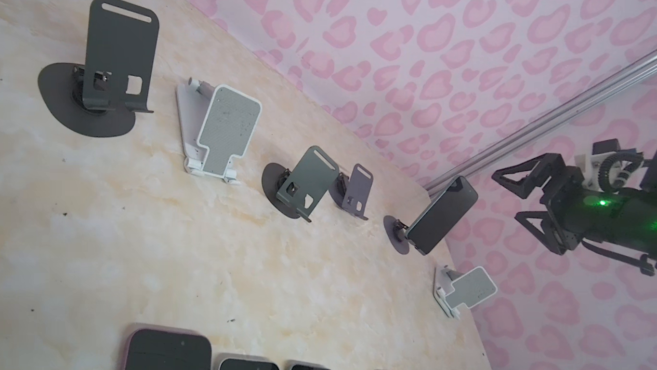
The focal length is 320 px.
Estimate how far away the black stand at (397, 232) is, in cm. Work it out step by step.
Real span ≈ 7.9 cm
Opposite edges: (392, 216), (404, 254)
Span in pixels = √((404 - 392)² + (254 - 216)²) = 40 px
Distance from the camera = focal length · real span / span in pixels = 320 · 7.9 / 40 = 63.2 cm
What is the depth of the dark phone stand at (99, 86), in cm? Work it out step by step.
Real span ≈ 12.5 cm
Opposite edges: (69, 128), (154, 13)
Span in pixels = √((154 - 69)² + (128 - 13)²) = 143 px
Distance from the camera = focal length · real span / span in pixels = 320 · 12.5 / 143 = 28.0 cm
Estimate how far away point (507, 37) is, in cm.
65.7
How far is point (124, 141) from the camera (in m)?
0.330
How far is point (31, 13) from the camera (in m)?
0.322
